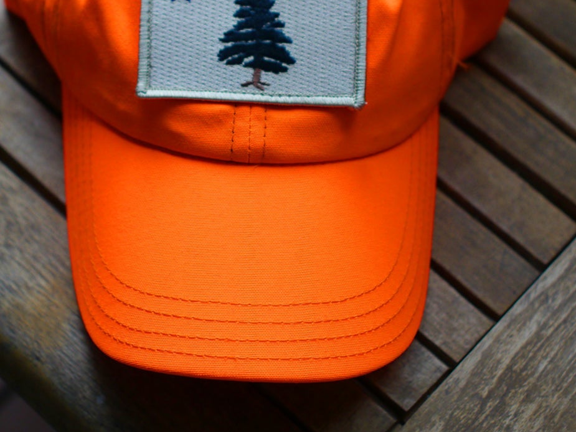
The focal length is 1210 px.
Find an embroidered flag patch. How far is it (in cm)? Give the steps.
Pixel: (254, 27)
Edges: (141, 23), (365, 32)
Size in pixels = sqrt((365 - 141)^2 + (32 - 23)^2) = 224 px
True size ≈ 9.0 cm
Depth = focal length * true size / size in pixels = 1210 * 9.0 / 224 = 48.6 cm
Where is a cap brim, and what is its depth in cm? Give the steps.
Pixel: (249, 254)
Edges: (70, 241), (428, 271)
Size in pixels = sqrt((428 - 70)^2 + (271 - 241)^2) = 359 px
True size ≈ 14.5 cm
Depth = focal length * true size / size in pixels = 1210 * 14.5 / 359 = 48.9 cm
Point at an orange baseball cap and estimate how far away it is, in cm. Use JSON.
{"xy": [252, 70], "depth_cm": 48.6}
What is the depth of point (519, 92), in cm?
58.9
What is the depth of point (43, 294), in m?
0.541
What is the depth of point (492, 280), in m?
0.553
